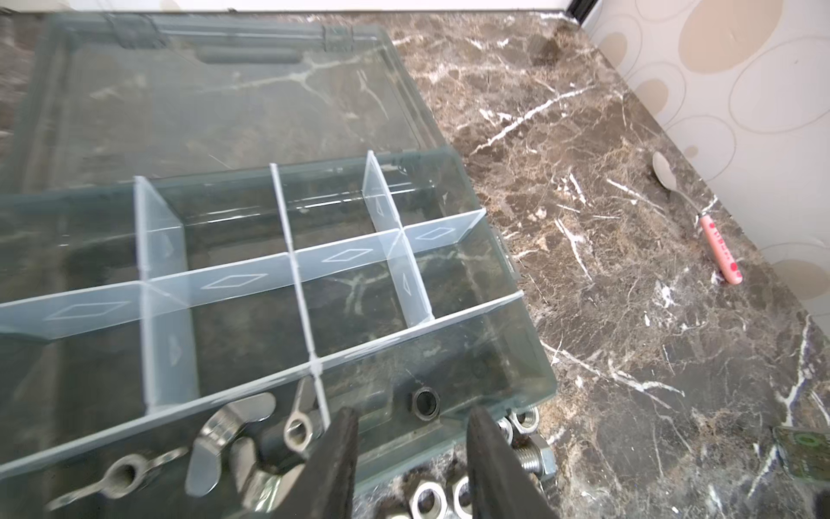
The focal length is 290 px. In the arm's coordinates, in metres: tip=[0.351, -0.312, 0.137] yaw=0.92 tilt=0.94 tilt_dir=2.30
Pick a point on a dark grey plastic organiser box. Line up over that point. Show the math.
Dark grey plastic organiser box: at (151, 307)
Where the gripper would land: (364, 418)
Offset right in the image ≈ -0.119 m
Offset up in the image ≈ 0.050 m
Image right, in the arm's axes = (cos(yaw), sin(yaw)) = (cos(0.92), sin(0.92)) = (0.606, 0.796)
Image up, in the arm's axes = (-sin(yaw), cos(yaw)) = (-0.796, 0.606)
Move = offset right × image right + offset up × image up = -0.119 × (0.606, 0.796) + 0.050 × (-0.796, 0.606) = (-0.112, -0.064) m
New position = tip + move = (0.351, -0.312) + (-0.112, -0.064) = (0.239, -0.376) m
Length of the move = √((-0.112)² + (-0.064)²) = 0.129 m
Lined up to begin with (within 0.02 m)? 0.129 ≥ 0.02, so no
